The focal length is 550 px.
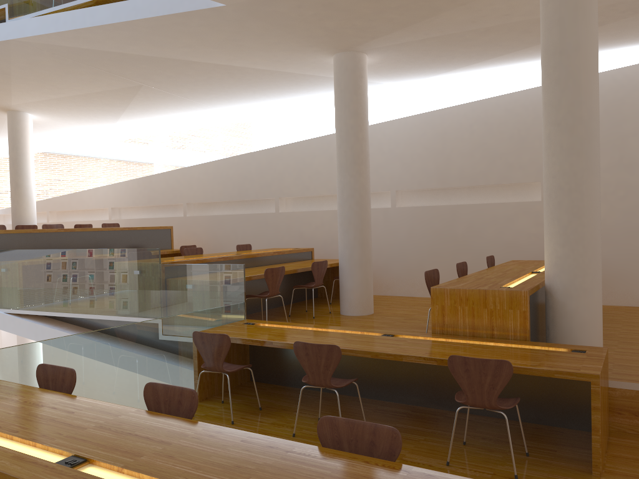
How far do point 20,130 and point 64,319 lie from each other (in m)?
5.23

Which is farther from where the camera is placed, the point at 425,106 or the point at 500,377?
the point at 425,106

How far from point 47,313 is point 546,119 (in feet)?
19.6

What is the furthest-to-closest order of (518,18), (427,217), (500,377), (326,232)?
1. (326,232)
2. (427,217)
3. (518,18)
4. (500,377)

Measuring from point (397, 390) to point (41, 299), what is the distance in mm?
4648

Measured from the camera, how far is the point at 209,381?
195 inches

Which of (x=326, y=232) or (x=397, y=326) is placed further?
(x=326, y=232)

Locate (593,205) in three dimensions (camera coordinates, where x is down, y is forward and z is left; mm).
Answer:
(-268, 4354, -2158)

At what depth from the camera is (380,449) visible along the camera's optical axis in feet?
7.36

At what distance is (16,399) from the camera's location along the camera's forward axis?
10.00ft

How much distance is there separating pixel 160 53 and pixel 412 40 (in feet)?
10.7

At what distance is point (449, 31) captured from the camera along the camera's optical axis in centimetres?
609

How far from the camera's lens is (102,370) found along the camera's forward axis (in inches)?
165

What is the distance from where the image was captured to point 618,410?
3.85 m

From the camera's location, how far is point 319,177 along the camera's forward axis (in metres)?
9.25

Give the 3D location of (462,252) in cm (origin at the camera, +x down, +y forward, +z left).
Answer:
(19, 807, -208)

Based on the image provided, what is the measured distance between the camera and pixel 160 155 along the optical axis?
1128 centimetres

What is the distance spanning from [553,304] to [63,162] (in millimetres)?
11722

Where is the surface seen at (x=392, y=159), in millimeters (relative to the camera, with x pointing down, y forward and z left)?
(-1232, 8572, -1136)

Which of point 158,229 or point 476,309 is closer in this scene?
point 476,309

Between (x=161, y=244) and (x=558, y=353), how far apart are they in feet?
24.6

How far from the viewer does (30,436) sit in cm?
249

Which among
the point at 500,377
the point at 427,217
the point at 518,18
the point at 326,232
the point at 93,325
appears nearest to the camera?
the point at 500,377
